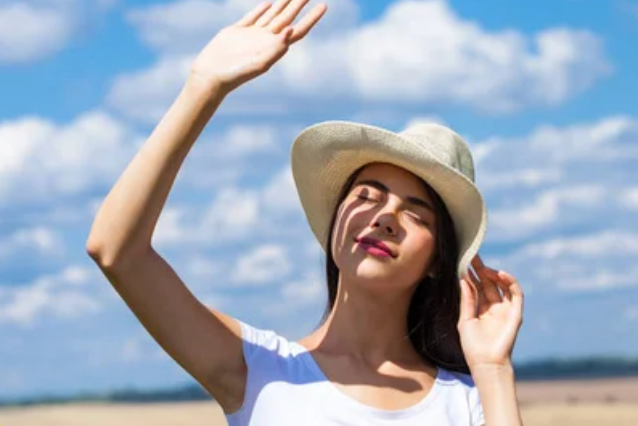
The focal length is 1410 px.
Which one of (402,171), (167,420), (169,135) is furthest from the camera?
(167,420)

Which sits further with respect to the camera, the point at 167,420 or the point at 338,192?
the point at 167,420

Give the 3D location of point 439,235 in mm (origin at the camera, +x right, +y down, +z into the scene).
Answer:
(289, 54, 3407)

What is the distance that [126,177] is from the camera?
2.84 metres

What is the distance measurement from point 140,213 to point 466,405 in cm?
94

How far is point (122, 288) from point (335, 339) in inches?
26.0

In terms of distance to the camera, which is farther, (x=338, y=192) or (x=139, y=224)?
(x=338, y=192)

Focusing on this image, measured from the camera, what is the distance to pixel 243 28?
2906mm

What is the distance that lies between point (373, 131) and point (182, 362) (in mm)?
703

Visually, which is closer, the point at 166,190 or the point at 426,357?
the point at 166,190

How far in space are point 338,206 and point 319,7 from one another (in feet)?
2.03

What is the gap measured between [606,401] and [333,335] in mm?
50504

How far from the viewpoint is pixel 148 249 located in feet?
9.59

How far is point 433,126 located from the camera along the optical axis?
3.61 meters

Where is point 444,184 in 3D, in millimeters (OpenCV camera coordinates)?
(297, -69, 3364)

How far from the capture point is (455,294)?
11.6 feet

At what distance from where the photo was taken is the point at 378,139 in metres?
3.32

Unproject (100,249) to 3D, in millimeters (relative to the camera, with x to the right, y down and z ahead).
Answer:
(-448, 76, 2885)

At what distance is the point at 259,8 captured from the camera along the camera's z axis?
117 inches

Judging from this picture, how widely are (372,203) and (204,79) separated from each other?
2.17ft

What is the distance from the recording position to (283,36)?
2.85 meters

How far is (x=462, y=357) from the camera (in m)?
3.56

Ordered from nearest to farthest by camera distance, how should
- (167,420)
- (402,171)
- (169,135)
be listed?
(169,135), (402,171), (167,420)
